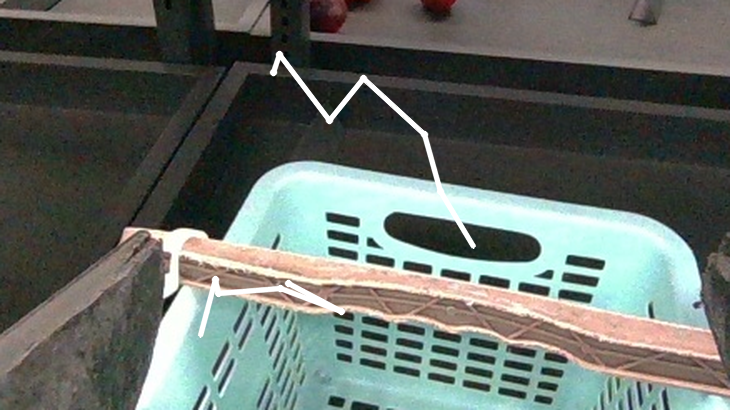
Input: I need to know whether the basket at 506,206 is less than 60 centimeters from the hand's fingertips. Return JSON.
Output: {"value": true}
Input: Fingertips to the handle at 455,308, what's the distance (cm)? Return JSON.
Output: {"value_cm": 16.9}
